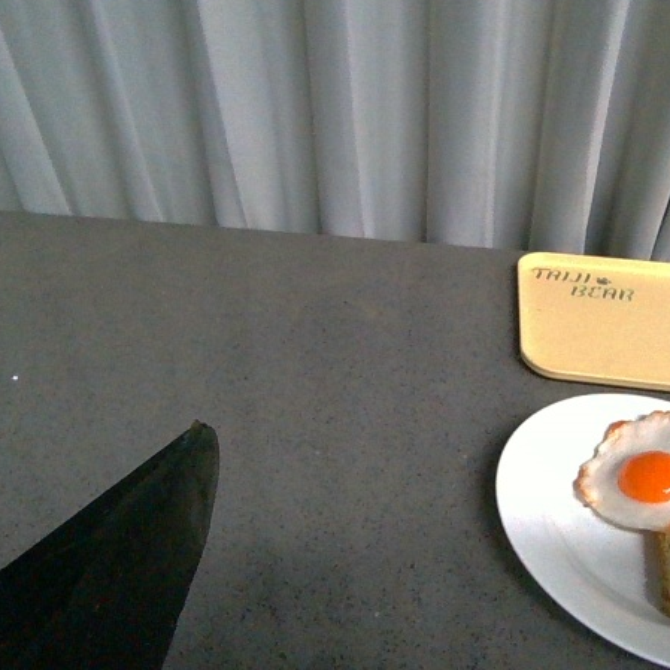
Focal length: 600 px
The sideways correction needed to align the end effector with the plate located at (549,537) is 3 inches to the right.
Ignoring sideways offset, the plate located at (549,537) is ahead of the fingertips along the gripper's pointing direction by 7 inches.
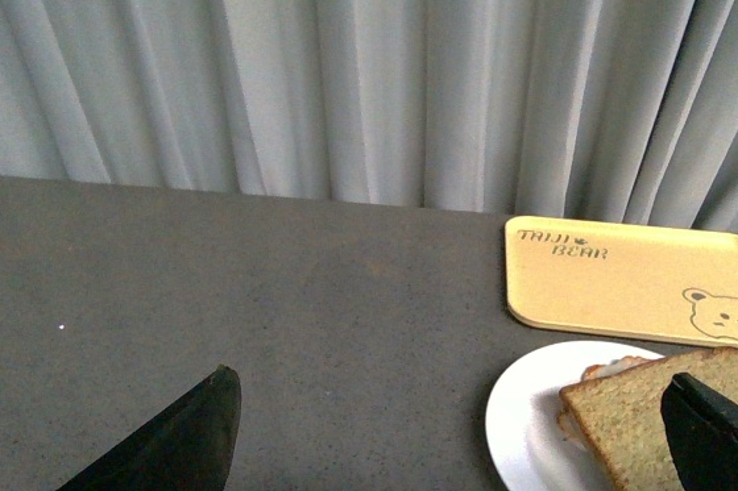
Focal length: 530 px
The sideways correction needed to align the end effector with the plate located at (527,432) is 3 inches to the right.
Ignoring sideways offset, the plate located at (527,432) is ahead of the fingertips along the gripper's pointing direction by 8 inches.
